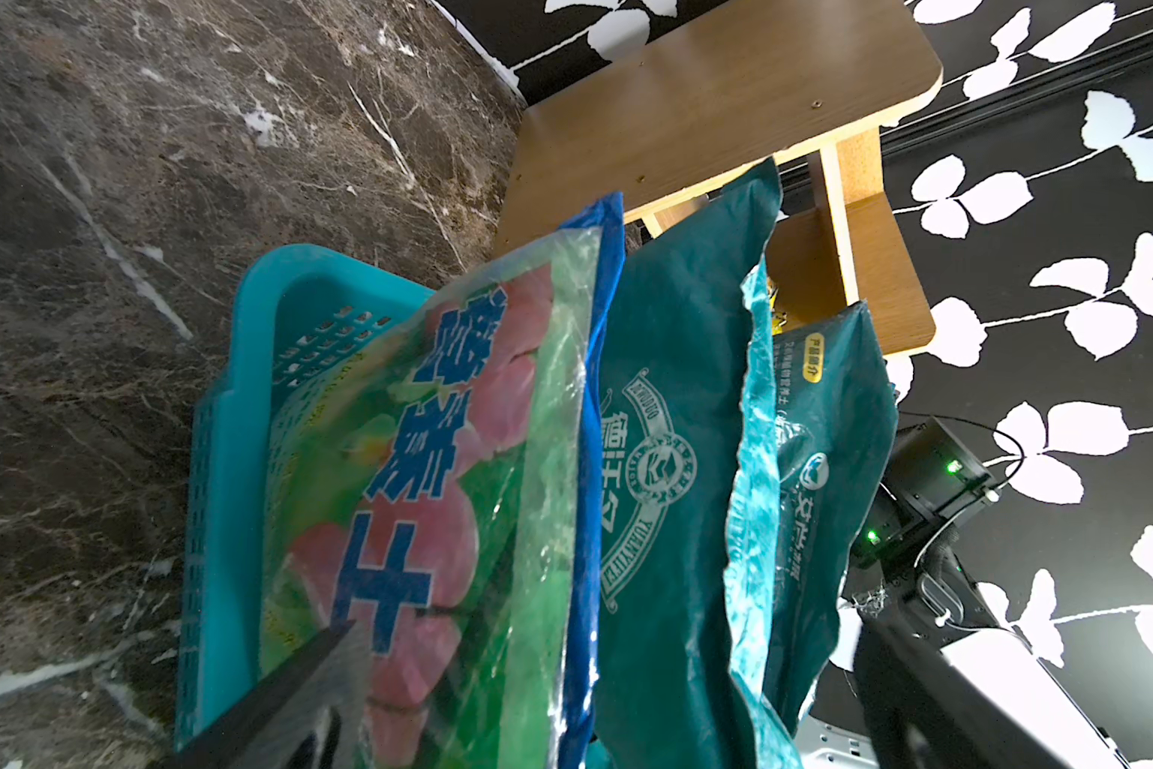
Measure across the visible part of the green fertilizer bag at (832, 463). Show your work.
Real size: about 14.9 cm
Edge pixels: (827, 661), (837, 315)
Size in the image = sqrt((837 - 827)^2 + (661 - 315)^2) = 346 px
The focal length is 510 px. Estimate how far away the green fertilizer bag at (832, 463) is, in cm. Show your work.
Depth = focal length * real size / size in the image = 510 * 14.9 / 346 = 22.0 cm
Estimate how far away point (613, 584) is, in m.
0.151
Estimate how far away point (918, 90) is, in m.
0.340
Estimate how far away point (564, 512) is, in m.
0.111
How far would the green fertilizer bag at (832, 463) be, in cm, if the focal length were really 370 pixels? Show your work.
Depth = focal length * real size / size in the image = 370 * 14.9 / 346 = 15.9 cm
